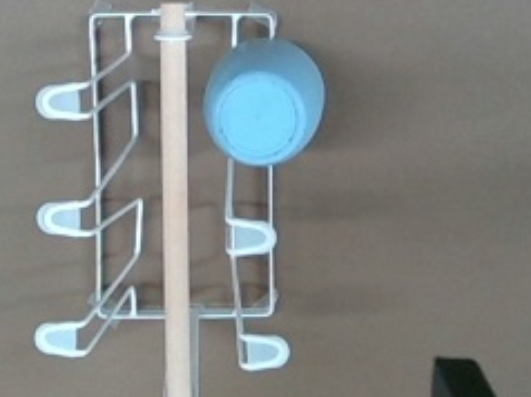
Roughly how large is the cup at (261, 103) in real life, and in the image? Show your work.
Actual size: about 7.1 cm
Opposite edges: (204, 103), (324, 103)
Size in the image = 324 - 204 = 120 px
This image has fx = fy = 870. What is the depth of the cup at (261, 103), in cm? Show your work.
Depth = focal length * actual size / size in the image = 870 * 7.1 / 120 = 51.5 cm
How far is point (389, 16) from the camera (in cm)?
63.3
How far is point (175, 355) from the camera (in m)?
0.480
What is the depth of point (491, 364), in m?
0.669
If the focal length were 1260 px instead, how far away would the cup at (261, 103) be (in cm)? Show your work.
Depth = focal length * actual size / size in the image = 1260 * 7.1 / 120 = 74.5 cm
